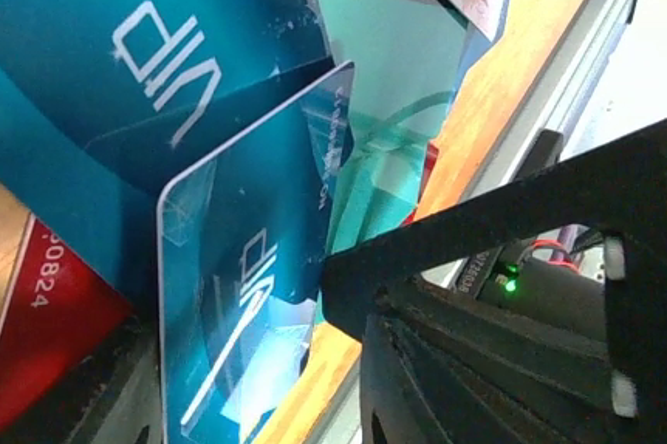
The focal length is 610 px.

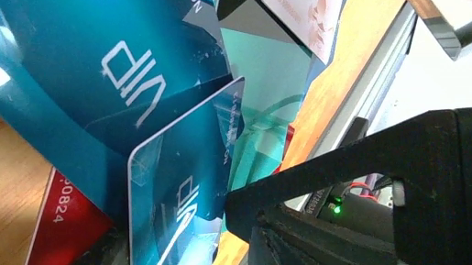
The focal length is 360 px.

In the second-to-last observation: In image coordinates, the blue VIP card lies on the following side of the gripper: left.
